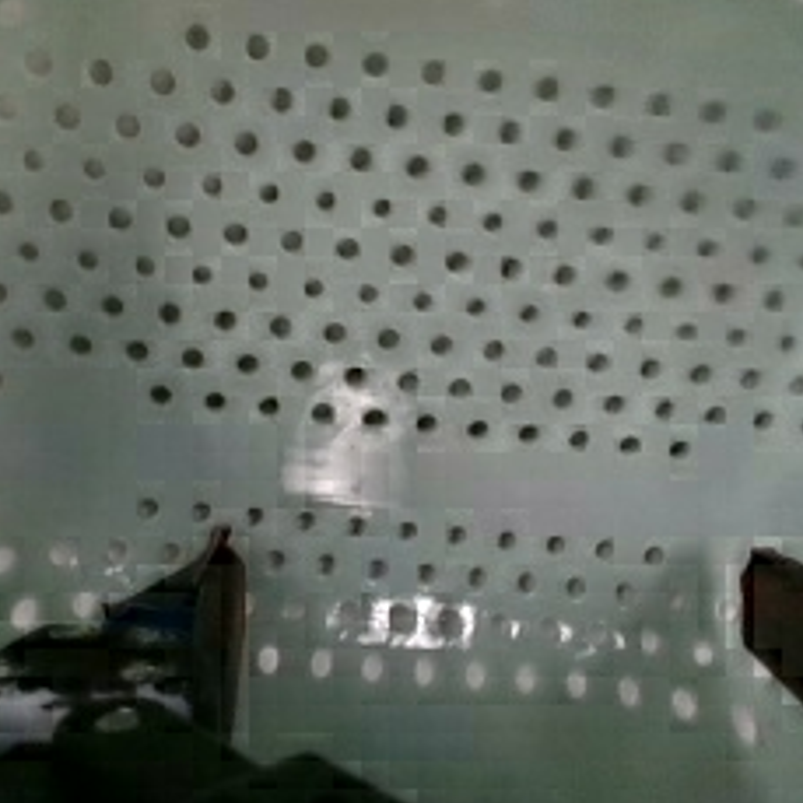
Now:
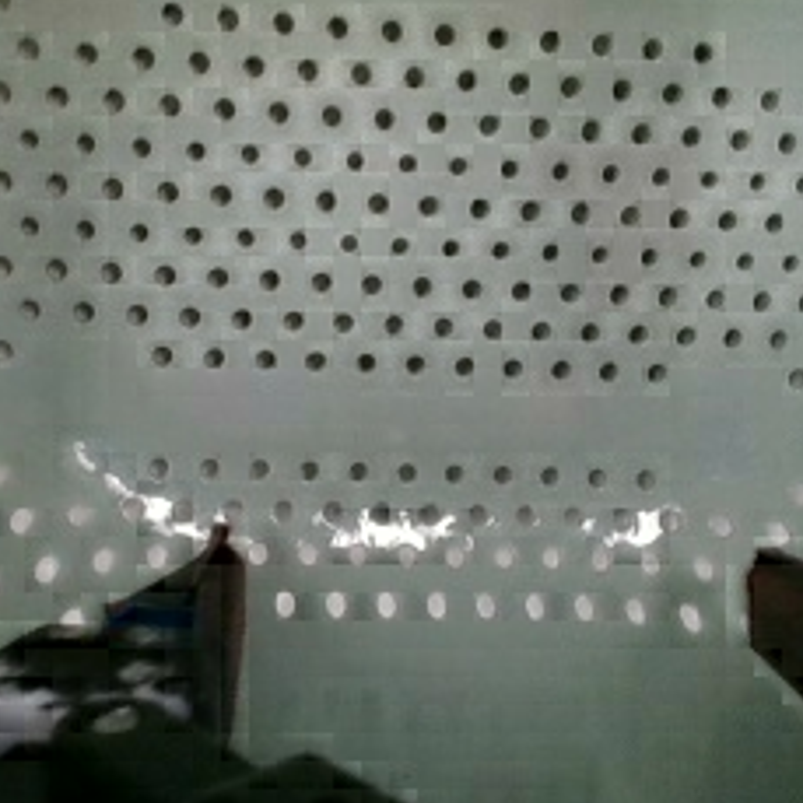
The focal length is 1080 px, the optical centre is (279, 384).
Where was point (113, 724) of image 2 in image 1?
on the gripper
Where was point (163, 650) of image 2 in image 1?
on the gripper
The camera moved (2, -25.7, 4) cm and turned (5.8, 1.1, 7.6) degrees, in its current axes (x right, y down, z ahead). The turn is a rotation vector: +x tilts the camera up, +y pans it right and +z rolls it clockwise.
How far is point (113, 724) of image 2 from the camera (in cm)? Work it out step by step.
Match in image 1: it moves with the camera, so can't triangulate
Depth: about 10.2 cm
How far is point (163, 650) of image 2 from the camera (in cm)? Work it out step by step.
Match in image 1: it moves with the camera, so can't triangulate
Depth: about 12.1 cm
